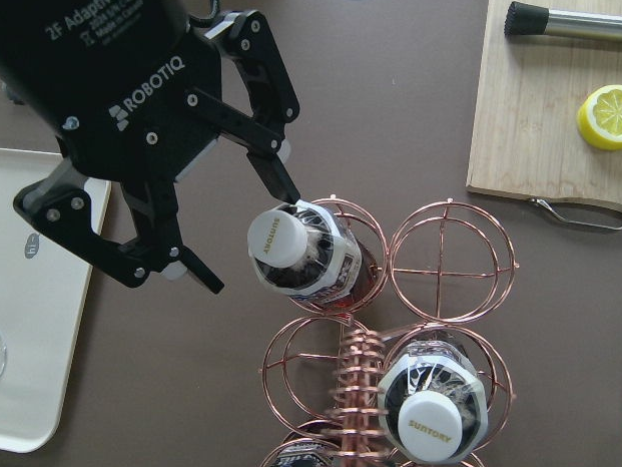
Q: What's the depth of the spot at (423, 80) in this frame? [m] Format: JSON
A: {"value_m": 0.505}
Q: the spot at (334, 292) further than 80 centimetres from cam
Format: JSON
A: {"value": false}
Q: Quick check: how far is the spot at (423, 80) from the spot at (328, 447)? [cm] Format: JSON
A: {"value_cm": 37.8}
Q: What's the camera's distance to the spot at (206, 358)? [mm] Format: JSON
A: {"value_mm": 464}
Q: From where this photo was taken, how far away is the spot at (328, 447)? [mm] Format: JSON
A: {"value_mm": 355}
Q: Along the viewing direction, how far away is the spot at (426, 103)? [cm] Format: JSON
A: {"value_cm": 49.9}
